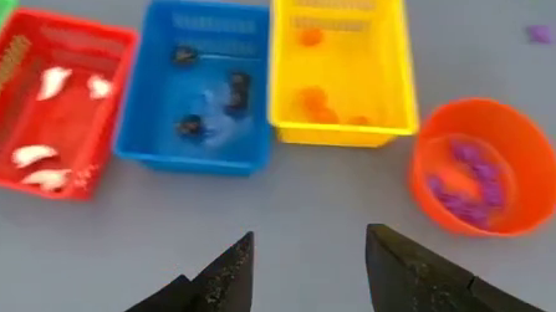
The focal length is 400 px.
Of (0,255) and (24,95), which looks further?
(24,95)

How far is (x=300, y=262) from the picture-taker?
322 mm

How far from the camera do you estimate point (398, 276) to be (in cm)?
8.1

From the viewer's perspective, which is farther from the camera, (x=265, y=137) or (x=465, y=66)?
(x=465, y=66)

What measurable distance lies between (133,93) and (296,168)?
148mm

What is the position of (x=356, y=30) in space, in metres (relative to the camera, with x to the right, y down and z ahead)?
(0.077, -0.124, 0.408)

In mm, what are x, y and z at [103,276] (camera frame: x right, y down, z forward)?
(-136, 94, 305)

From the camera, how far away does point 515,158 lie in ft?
1.180

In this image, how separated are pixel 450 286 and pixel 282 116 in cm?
30.9

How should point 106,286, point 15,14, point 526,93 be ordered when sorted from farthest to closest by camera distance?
point 526,93 → point 15,14 → point 106,286

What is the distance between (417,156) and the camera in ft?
1.067

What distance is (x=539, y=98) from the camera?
1.336ft

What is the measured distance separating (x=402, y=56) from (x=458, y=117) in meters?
0.075

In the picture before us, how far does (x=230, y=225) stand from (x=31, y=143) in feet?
0.617

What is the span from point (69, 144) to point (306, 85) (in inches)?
8.69

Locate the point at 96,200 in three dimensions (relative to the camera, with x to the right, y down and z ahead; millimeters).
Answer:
(-151, 37, 328)

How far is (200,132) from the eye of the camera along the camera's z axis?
359mm

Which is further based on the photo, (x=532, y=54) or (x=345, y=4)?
(x=532, y=54)

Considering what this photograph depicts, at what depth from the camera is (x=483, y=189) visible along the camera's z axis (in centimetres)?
35.6

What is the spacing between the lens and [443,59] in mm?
417

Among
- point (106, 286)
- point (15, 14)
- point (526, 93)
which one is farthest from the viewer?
point (526, 93)

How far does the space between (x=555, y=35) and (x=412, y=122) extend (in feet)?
0.821

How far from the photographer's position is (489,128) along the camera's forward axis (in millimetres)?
363
